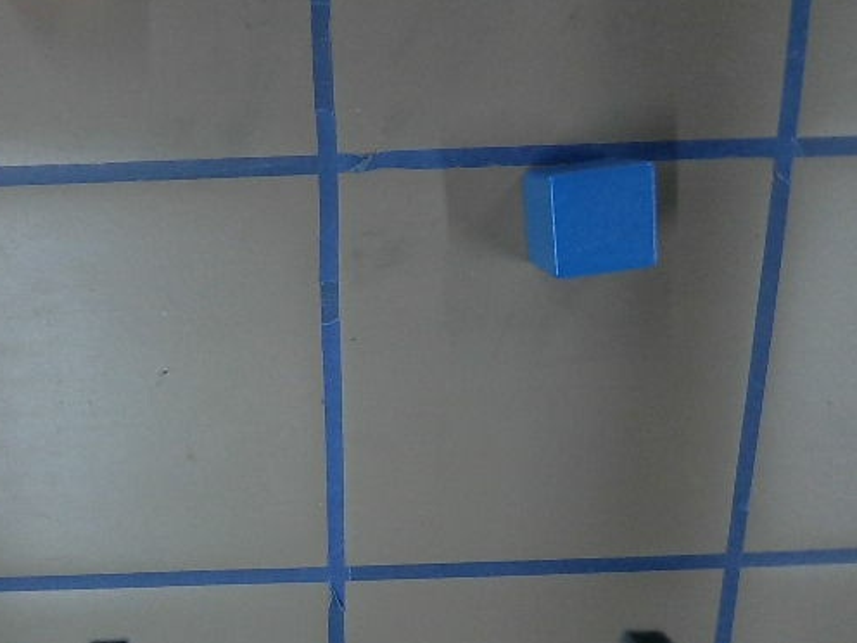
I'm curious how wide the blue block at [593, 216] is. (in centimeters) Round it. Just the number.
6
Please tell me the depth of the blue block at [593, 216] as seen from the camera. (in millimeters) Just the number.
374
